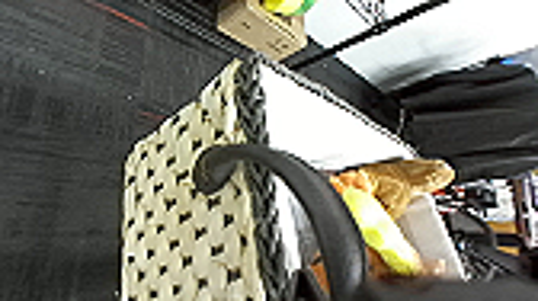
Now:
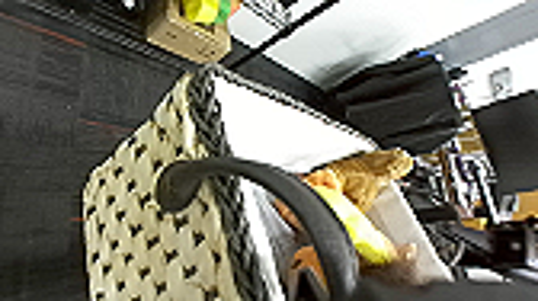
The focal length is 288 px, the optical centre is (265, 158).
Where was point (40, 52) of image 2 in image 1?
[103, 33]
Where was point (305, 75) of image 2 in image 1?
[365, 74]
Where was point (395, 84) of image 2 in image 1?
[475, 96]
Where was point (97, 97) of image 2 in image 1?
[157, 87]
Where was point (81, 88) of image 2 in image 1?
[142, 75]
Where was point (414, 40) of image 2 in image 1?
[501, 45]
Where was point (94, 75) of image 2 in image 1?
[156, 62]
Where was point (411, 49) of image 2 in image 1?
[493, 56]
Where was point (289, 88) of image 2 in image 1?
[344, 85]
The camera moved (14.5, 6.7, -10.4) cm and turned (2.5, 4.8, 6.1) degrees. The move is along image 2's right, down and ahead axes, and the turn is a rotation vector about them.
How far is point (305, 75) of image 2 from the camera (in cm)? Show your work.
Match in image 1: (365, 74)
Lens distortion: small
With the camera's turn undone = (365, 74) rotated by (-2.5, -4.8, -6.1) degrees = (329, 81)
Shift in x = 329 - 305 = 24 px
Pixels from centre = 329 - 265 = 64 px
Depth = (focal length * move right - pixels from centre * move ahead) / shift = (288 * 14.5 - 64 * (-10.4)) / 24 = (4176 - (-665.6)) / 24 = 4841.6 / 24 = 201.7 cm
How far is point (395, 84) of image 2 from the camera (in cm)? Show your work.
Match in image 1: (475, 96)
Lens distortion: small
With the camera's turn undone = (475, 96) rotated by (-2.5, -4.8, -6.1) degrees = (432, 93)
Shift in x = 432 - 395 = 37 px
Pixels from centre = 432 - 265 = 167 px
Depth = (focal length * move right - pixels from centre * move ahead) / shift = (288 * 14.5 - 167 * (-10.4)) / 37 = (4176 - (-1736.8)) / 37 = 5912.8 / 37 = 159.8 cm
